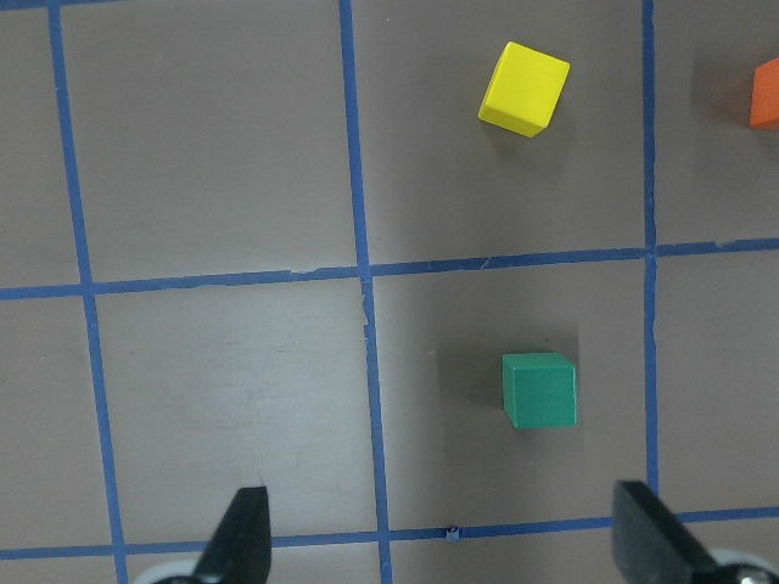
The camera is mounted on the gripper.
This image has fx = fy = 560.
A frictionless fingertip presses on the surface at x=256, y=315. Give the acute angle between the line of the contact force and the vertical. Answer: Around 0 degrees.
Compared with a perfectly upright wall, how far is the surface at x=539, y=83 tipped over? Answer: Around 89 degrees.
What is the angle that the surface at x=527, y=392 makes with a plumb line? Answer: Around 89 degrees.
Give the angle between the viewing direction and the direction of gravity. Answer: Around 6 degrees.
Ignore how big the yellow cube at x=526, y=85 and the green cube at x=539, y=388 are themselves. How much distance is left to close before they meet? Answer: Around 0.173 meters.
